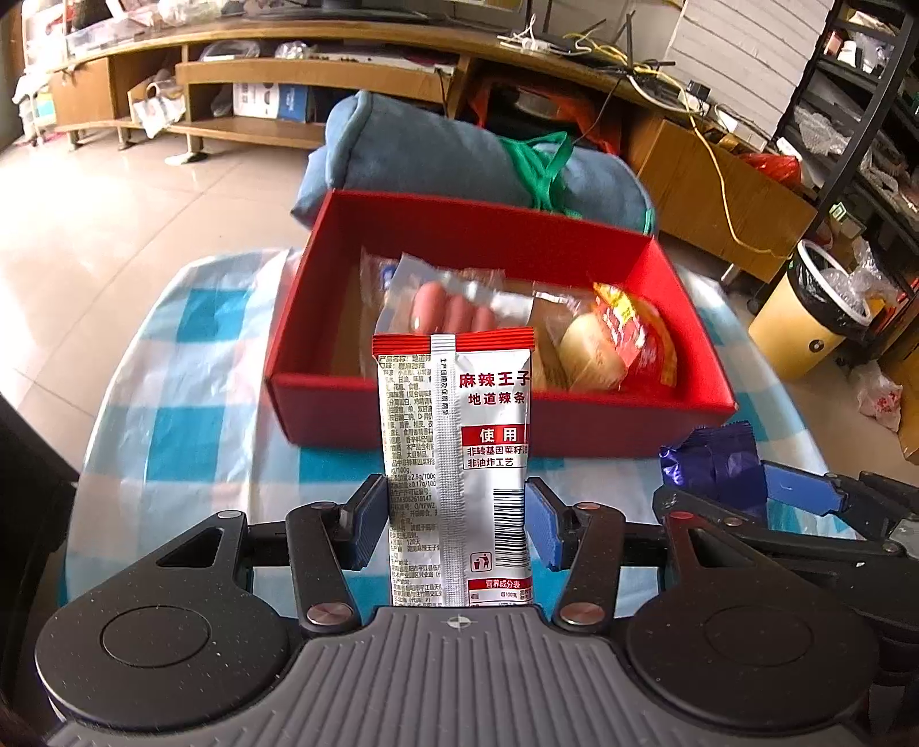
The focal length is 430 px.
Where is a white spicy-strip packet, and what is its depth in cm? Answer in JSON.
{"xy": [460, 437], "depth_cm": 15.0}
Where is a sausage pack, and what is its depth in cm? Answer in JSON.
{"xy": [454, 305], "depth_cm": 24.6}
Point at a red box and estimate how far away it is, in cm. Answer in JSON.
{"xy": [330, 414], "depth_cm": 21.9}
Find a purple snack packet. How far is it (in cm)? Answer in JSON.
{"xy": [713, 466], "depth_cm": 16.5}
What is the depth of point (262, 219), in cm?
78.0
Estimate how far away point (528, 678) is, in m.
0.047
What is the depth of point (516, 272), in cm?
36.2
